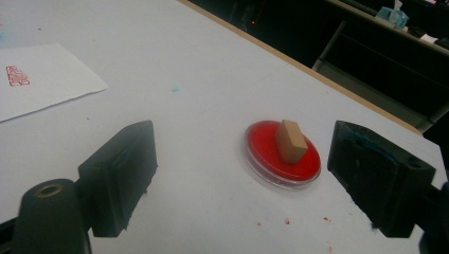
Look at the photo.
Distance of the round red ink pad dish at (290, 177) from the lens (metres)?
0.198 metres.
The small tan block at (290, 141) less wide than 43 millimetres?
Yes.
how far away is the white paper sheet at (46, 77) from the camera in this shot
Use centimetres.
21.6 centimetres.
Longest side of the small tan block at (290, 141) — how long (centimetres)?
3.8 centimetres.
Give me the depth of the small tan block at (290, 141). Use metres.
0.195 metres.
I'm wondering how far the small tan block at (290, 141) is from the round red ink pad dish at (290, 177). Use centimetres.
3.1 centimetres.
